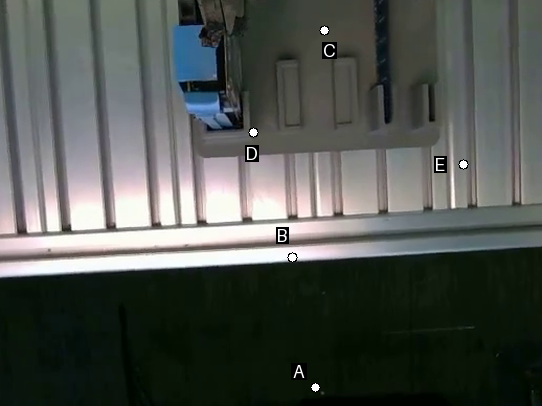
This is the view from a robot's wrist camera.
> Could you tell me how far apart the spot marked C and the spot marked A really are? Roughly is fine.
Approximately 110 centimetres.
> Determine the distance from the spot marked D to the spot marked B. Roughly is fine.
It comes to 11 centimetres.
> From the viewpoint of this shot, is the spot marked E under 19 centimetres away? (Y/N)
N
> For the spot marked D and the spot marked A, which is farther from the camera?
The spot marked A lies farther out.
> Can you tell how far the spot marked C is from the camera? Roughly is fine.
It's roughly 34 centimetres from the lens.
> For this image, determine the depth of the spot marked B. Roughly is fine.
About 36 centimetres.
